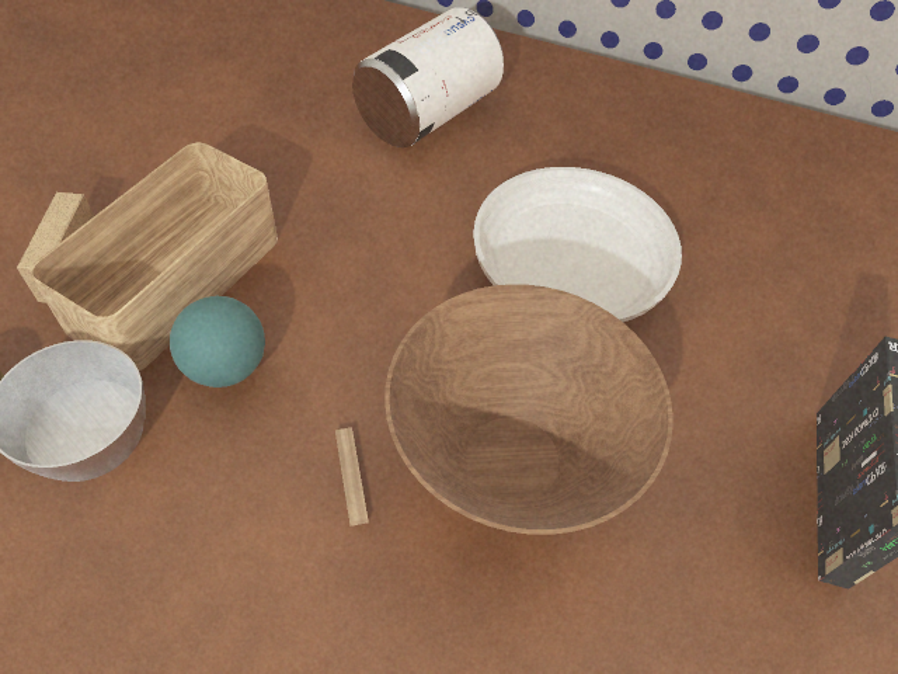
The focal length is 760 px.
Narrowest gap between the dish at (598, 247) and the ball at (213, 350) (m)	0.15
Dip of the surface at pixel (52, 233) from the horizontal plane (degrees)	1
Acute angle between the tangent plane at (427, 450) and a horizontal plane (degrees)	58
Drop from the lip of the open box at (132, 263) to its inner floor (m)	0.06
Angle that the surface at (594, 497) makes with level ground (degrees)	58
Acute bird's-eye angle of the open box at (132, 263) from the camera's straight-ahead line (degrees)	28
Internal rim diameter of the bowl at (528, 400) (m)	0.15
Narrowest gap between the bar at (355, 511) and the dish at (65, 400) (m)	0.11
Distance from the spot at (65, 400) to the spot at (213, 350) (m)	0.11
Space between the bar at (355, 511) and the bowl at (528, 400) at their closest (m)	0.05
